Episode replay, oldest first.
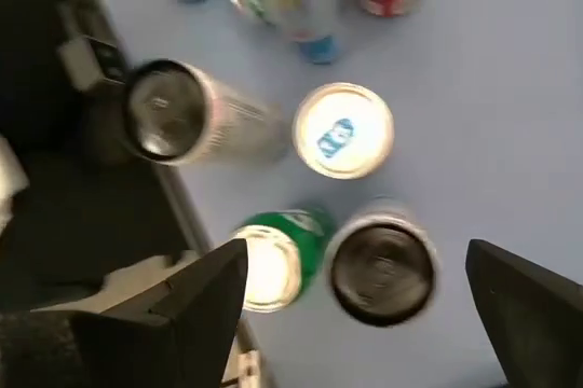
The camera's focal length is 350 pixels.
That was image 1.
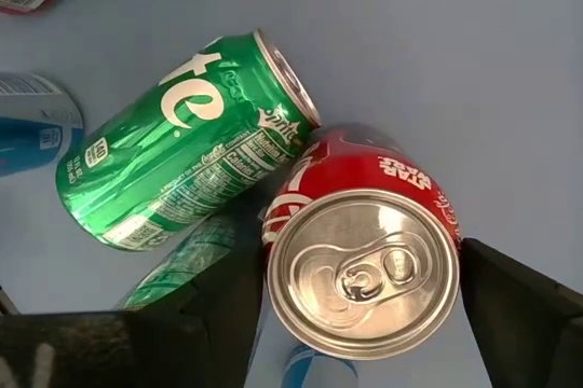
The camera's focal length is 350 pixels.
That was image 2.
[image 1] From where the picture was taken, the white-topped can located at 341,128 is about 7.6 inches away.
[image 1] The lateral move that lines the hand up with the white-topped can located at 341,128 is 0.1 inches to the left.
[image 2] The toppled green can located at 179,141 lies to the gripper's left.
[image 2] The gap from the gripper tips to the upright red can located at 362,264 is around 0.6 inches.
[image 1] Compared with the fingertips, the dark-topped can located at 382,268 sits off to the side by 0.6 inches to the right.
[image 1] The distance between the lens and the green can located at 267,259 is 8.3 inches.
